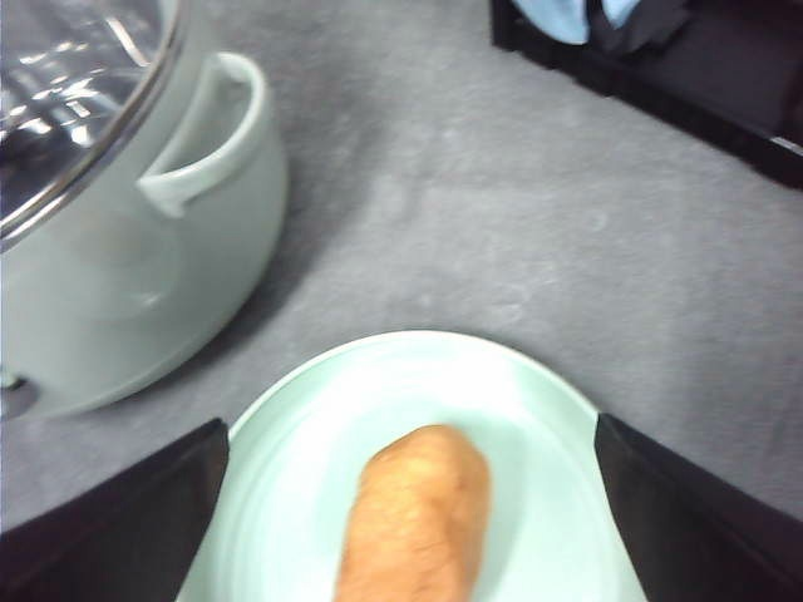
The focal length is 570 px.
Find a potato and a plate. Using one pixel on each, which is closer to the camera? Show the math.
Potato: at (415, 514), depth ≈ 20.7 cm
Plate: at (541, 415), depth ≈ 26.2 cm
Depths: 20.7 < 26.2
Answer: potato
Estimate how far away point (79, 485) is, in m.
0.29
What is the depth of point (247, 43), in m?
0.44
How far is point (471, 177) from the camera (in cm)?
34.5
